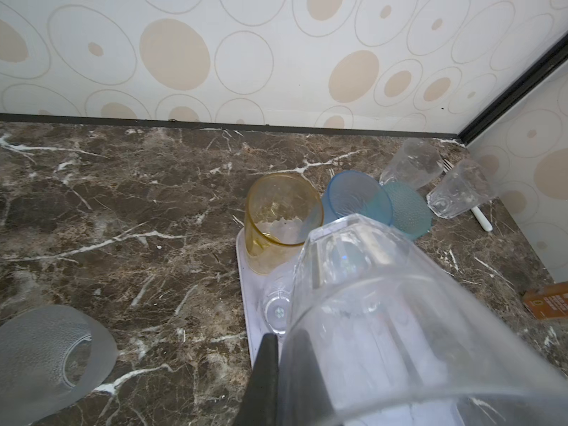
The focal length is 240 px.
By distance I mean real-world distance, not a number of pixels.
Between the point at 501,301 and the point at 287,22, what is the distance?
0.591 meters

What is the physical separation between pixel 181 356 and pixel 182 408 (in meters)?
0.048

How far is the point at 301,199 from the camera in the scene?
0.275m

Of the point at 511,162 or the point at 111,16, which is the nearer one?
the point at 111,16

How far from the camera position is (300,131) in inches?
20.87

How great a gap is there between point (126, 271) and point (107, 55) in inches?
12.18

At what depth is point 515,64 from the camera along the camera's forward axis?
53.4 centimetres

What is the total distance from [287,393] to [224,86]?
1.560 ft

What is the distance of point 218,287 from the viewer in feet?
1.093

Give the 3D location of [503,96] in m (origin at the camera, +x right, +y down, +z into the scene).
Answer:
(0.553, -0.274, 0.600)

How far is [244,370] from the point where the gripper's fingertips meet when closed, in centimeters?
24.5

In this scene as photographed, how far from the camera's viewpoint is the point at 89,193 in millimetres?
352

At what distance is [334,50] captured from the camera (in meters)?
0.436

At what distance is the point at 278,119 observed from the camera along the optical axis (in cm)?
53.4

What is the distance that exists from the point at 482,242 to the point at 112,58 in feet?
2.448

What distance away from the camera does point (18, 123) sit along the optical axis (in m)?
0.375

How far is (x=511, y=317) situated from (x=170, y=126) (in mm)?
699

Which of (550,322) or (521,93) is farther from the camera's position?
(521,93)

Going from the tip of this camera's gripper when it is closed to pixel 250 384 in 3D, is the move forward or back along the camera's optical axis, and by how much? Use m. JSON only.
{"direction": "back", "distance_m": 0.025}

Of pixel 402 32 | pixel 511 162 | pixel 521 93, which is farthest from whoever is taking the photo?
pixel 511 162

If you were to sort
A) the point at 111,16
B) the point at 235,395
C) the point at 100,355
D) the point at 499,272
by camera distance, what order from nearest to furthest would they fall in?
the point at 100,355 → the point at 235,395 → the point at 111,16 → the point at 499,272

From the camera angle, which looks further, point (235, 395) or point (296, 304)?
point (235, 395)

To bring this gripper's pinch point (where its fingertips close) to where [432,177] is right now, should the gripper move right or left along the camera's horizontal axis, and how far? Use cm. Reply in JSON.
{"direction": "right", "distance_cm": 26.7}

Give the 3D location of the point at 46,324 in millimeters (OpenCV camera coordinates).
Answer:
(-193, 85, 194)

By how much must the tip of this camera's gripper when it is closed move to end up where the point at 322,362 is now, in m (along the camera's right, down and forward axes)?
(0.018, 0.011, 0.011)

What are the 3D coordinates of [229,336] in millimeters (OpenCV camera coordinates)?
(-71, 149, 309)

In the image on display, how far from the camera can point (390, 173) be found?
0.466 metres
